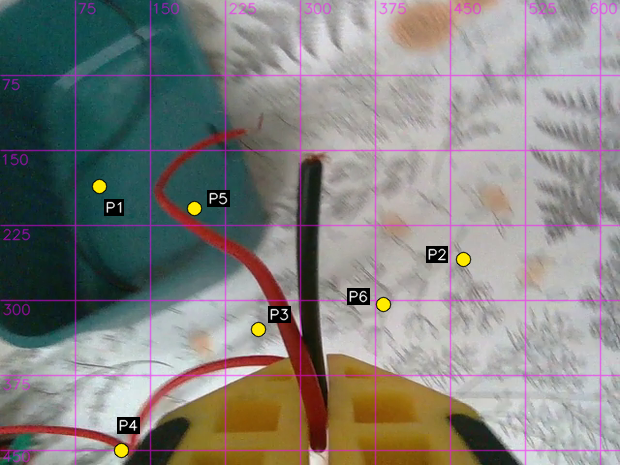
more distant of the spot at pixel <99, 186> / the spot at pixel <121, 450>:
spot at pixel <99, 186>
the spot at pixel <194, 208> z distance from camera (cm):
25.6
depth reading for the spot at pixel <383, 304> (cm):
21.4
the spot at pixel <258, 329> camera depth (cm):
22.7
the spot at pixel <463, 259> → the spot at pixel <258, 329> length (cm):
12.6
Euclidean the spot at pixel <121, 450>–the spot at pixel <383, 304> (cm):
18.3
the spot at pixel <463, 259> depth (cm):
21.0
